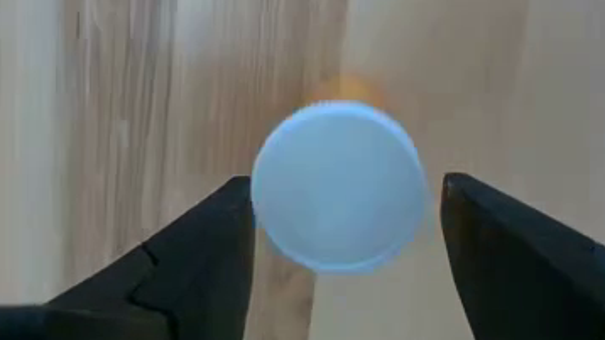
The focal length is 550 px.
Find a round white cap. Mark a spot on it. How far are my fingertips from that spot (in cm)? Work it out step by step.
Where the fingertips would meet: at (348, 201), depth ≈ 11.0 cm
Round white cap: at (338, 183), depth ≈ 9.0 cm
Forward = object depth - fingertip depth = 9.0 - 11.0 = -2.0 cm
Right of the fingertips ≈ -0.3 cm
Down from the fingertips ≈ -0.6 cm
Total distance = √(forward² + right² + down²) = √((-2.0)² + (-0.3)² + (-0.6)²) = 2.1 cm
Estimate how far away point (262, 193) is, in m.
0.09
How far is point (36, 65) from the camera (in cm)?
14.8
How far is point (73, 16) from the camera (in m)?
0.14
